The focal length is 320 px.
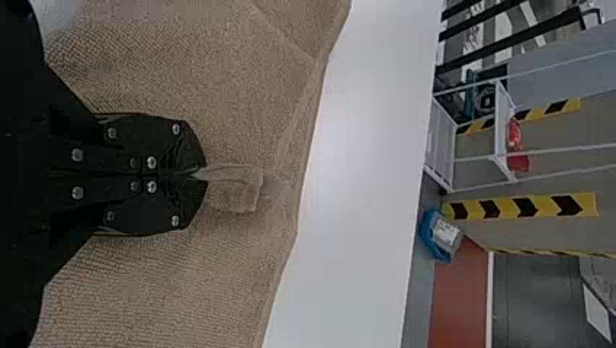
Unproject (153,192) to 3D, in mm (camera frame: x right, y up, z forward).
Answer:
(-80, -10, 158)

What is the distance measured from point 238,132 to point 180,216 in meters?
0.087

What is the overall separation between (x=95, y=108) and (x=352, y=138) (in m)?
0.235

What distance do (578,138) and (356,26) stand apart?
6.463 ft

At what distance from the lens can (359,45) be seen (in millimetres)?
381

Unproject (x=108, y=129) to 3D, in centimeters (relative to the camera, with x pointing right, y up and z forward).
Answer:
(-9.0, 1.9, 13.8)

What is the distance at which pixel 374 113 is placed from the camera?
37.8 centimetres

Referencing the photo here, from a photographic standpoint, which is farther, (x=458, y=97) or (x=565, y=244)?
(x=458, y=97)

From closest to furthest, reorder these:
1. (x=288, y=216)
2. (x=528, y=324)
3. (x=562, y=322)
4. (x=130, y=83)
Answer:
(x=130, y=83), (x=288, y=216), (x=528, y=324), (x=562, y=322)

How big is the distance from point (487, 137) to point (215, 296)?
233.1 cm

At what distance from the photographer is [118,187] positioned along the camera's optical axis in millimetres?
137

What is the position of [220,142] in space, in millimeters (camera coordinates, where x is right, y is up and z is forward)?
(-67, 22, 229)

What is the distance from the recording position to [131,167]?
14.6 cm

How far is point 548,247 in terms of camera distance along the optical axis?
6.990 ft

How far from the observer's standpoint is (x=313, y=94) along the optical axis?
295 millimetres

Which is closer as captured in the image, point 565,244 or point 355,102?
point 355,102

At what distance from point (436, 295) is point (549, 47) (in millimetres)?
1869

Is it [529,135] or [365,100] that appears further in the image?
[529,135]

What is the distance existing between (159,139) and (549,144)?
87.84 inches

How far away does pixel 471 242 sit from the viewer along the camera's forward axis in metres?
2.397

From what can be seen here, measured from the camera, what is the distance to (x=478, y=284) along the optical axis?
7.806ft

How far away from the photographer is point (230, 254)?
0.224 m

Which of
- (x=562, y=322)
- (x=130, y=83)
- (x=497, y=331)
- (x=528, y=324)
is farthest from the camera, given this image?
(x=562, y=322)
